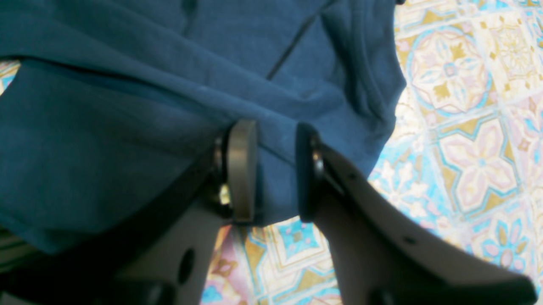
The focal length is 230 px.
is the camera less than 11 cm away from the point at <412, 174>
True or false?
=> False
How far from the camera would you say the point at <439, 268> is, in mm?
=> 45 mm
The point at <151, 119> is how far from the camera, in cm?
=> 15.4 cm
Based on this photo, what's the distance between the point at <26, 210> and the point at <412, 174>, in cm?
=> 28.0 cm
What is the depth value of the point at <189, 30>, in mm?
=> 162 mm
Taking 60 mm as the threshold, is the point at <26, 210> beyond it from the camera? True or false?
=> True
